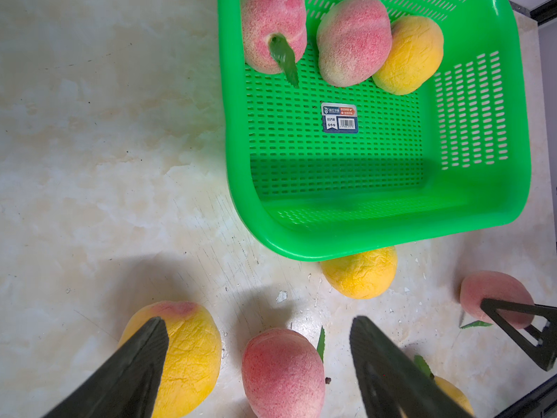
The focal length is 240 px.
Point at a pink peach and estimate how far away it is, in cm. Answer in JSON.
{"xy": [355, 30], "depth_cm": 22.4}
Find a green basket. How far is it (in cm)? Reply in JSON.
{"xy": [430, 174], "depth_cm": 34.7}
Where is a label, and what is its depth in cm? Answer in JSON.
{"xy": [338, 114], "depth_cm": 28.8}
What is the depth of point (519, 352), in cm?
42.7
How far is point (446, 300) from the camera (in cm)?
36.1
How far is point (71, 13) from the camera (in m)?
0.198
